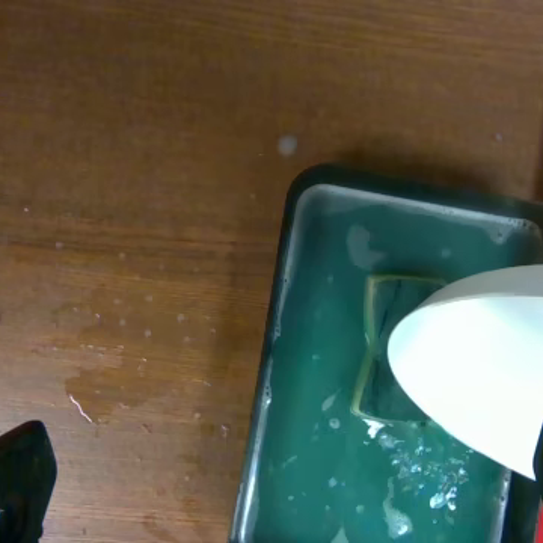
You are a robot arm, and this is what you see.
Question: Compute the x-y correction (end-effector frame, no approach) needed to point the gripper at the dark green tray @ (359, 474). Answer in a sentence.
Answer: To face the dark green tray @ (359, 474) head-on, the hand should translate 0.041 metres to the right and 0.197 metres down.

Question: How far past the fingertips, in the pointing direction, is the dark green tray @ (359, 474)? Answer in a sentence.
Answer: The remaining forward travel before the fingers are even with the dark green tray @ (359, 474) is 0.167 metres.

